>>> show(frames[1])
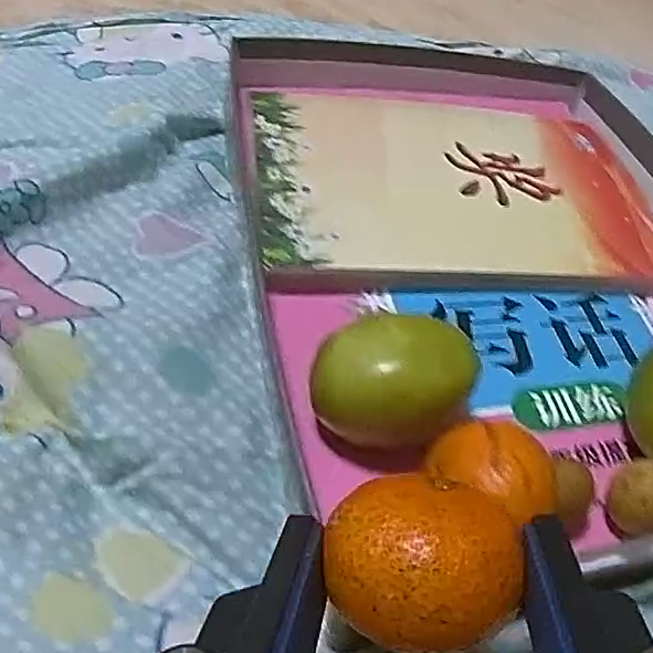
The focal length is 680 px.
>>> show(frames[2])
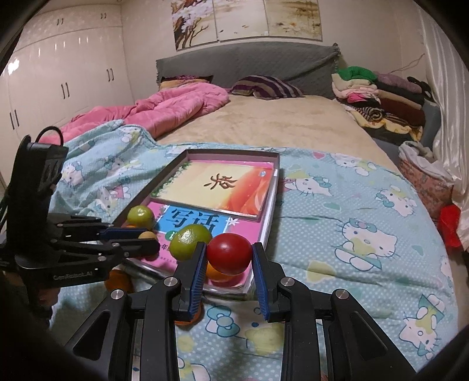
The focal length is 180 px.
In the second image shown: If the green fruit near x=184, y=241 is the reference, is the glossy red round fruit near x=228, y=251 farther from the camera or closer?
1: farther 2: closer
2
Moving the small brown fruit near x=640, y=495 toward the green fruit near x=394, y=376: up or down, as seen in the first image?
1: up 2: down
1
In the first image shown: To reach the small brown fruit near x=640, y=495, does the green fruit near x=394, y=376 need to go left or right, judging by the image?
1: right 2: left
1
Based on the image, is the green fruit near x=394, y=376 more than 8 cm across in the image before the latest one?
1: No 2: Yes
1
